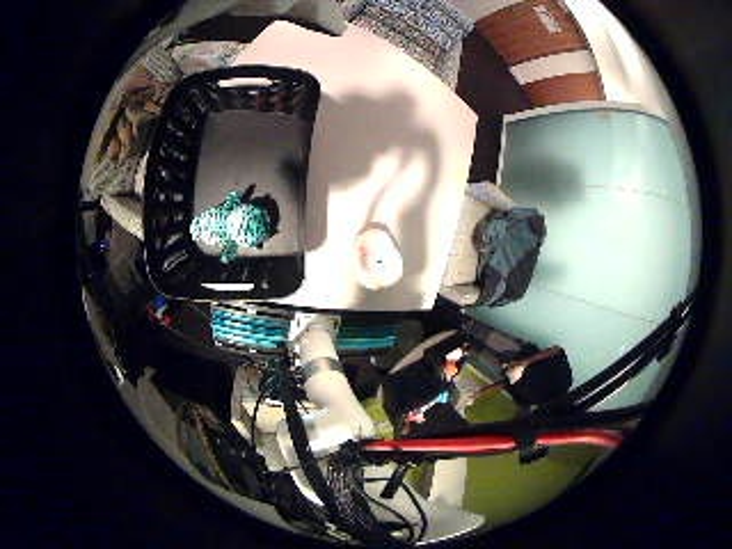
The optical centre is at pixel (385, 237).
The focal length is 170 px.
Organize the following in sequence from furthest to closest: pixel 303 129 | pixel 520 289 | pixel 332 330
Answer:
pixel 520 289
pixel 332 330
pixel 303 129

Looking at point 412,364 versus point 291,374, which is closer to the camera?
point 291,374

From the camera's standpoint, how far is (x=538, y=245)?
3.535 ft

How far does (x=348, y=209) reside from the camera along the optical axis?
1.288 ft

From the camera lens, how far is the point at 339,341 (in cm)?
46.8

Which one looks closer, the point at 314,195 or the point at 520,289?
the point at 314,195

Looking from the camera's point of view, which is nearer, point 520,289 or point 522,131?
point 520,289

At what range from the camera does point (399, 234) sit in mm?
471

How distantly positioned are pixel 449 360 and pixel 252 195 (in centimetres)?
147.2

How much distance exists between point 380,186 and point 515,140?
2.686m

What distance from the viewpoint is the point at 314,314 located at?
41.4 centimetres

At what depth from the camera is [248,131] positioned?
0.834ft

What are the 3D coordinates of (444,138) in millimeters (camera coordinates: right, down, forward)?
(187, -311, 513)

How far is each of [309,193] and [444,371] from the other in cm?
146.7

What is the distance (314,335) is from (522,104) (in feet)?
12.550

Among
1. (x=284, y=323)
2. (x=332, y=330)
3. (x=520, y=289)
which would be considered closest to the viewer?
(x=284, y=323)

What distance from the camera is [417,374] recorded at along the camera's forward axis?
0.880 m

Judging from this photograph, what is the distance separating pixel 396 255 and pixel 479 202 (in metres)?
1.039

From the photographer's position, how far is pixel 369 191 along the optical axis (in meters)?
0.412

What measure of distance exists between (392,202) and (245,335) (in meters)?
0.551

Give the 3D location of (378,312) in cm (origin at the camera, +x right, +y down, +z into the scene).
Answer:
(-3.3, 26.4, 53.0)

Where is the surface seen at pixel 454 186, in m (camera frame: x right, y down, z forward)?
(0.224, -0.156, 0.558)

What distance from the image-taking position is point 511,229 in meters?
1.198
